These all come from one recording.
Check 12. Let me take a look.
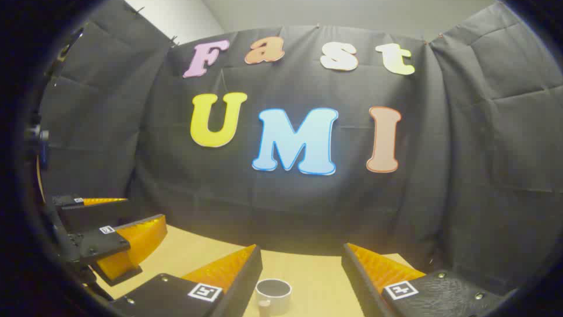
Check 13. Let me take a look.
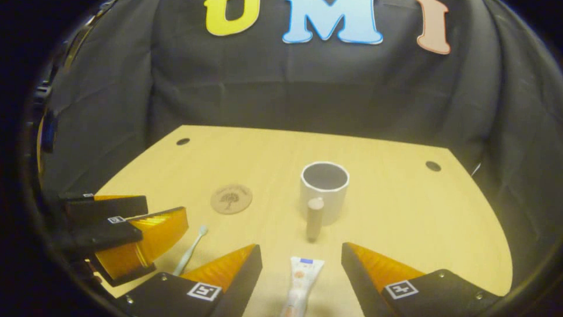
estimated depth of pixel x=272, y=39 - 0.547 m
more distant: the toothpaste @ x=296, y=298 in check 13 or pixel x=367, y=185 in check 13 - pixel x=367, y=185 in check 13
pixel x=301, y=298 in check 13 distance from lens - 0.175 m
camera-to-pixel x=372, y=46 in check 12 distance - 0.735 m
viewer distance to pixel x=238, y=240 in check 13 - 0.282 m
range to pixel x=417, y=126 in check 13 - 0.524 m
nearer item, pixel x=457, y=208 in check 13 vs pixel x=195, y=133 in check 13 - pixel x=457, y=208 in check 13
